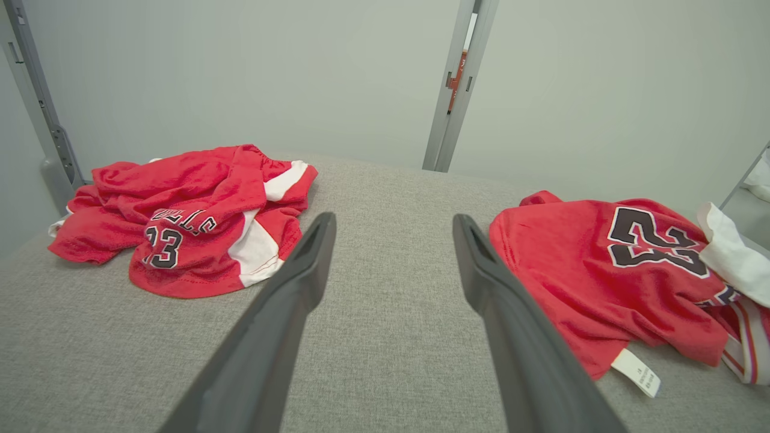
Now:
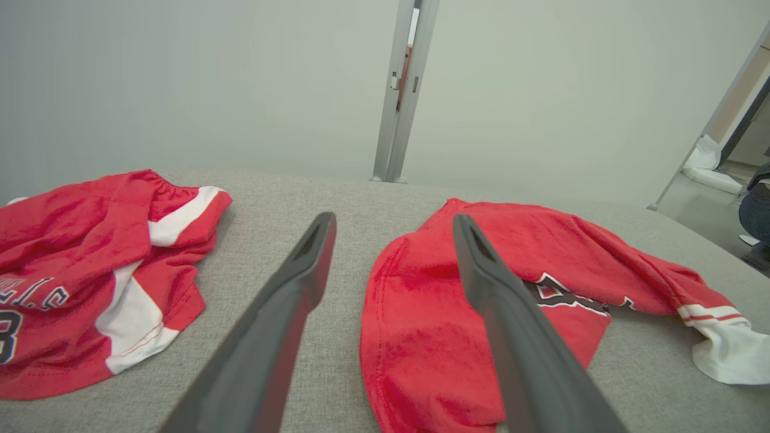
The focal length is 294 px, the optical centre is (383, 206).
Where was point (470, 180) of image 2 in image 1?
[517, 179]
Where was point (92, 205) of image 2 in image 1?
[213, 167]
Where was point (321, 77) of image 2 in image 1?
[382, 76]
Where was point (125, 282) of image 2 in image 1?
[250, 223]
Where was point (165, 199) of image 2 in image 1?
[267, 168]
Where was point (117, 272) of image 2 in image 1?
[245, 213]
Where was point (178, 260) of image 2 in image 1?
[287, 211]
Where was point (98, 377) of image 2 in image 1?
[233, 288]
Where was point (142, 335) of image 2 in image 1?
[264, 261]
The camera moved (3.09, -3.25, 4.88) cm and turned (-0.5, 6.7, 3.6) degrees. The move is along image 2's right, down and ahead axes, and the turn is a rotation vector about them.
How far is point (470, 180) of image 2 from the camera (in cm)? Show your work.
Match in image 1: (517, 179)
Lens distortion: small
Corrected for the turn = (517, 179) rotated by (0.5, -6.7, -3.6) degrees = (476, 171)
Disparity in y = 171 - 180 = -9 px, too small to triangulate
Estimated depth ~ 83.0 cm
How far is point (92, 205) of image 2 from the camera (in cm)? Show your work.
Match in image 1: (213, 167)
Lens distortion: too large to triangulate
Estimated depth ~ 25.0 cm
